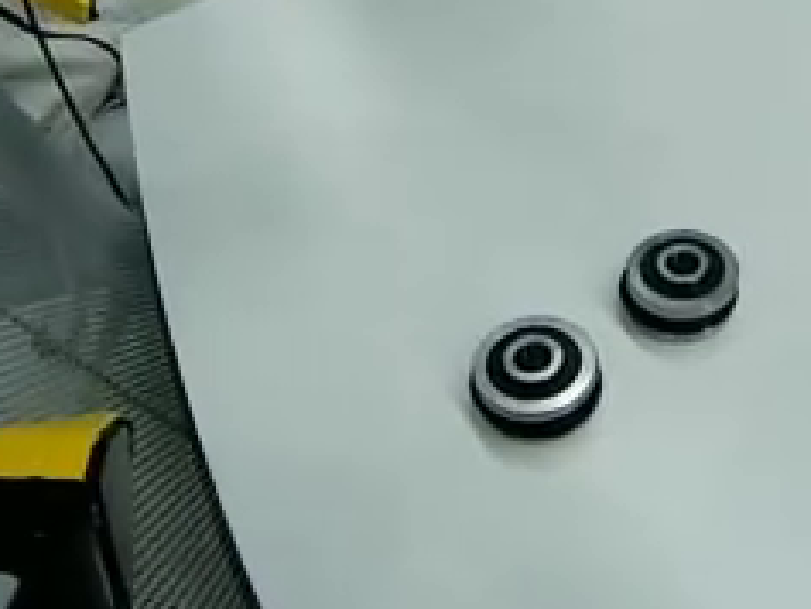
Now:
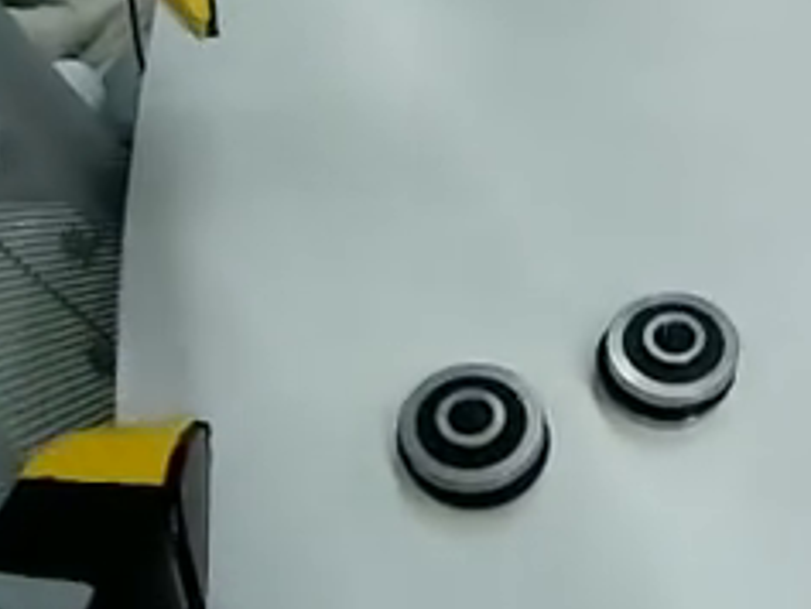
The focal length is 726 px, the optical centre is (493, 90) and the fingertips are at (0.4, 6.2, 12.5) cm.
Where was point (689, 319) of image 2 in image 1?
[692, 248]
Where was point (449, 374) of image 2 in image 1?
[506, 328]
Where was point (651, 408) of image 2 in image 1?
[674, 324]
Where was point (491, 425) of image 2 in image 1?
[551, 362]
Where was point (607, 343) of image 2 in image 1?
[627, 277]
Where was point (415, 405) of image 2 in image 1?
[482, 357]
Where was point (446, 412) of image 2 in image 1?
[512, 357]
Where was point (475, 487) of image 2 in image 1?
[548, 416]
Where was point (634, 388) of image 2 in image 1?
[657, 309]
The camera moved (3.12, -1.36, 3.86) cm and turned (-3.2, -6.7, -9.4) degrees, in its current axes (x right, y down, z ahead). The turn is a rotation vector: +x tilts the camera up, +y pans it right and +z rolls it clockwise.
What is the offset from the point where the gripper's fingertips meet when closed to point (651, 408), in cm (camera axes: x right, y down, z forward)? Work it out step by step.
Match in image 1: (674, 324)
Lens distortion: too large to triangulate
Depth ≈ 19.7 cm
Right of the camera ≈ 4.7 cm
Down from the camera ≈ 9.5 cm
From the fingertips = (right, down, depth) − fingertips = (4.7, 9.5, 19.7) − (0.4, 6.2, 12.5) = (4.3, 3.3, 7.2) cm
Between the fingers? no
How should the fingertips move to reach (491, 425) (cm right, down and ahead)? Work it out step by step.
Match in image 1: (551, 362)
Lens distortion: large, but it mostly cancels out here
Corrected for the turn = (551, 362) rotated by (3.2, 6.7, 9.4) degrees = (593, 333)
Disparity in x = 593 − 491 = 102 px
Pixels from centre = 593 − 493 = 100 px
Depth = (focal length × move right − pixels from centre × move ahead) ÷ disparity = (726 × 3.12 − 100 × 3.86) ÷ 102 = (2265.12 − 386) ÷ 102 = 1879.12 ÷ 102 = 18.4 cm
Right of the camera ≈ -0.1 cm
Down from the camera ≈ 9.2 cm
From the fingertips = (right, down, depth) − fingertips = (-0.1, 9.2, 18.4) − (0.4, 6.2, 12.5) = (-0.5, 3.0, 5.9) cm
Between the fingers? no
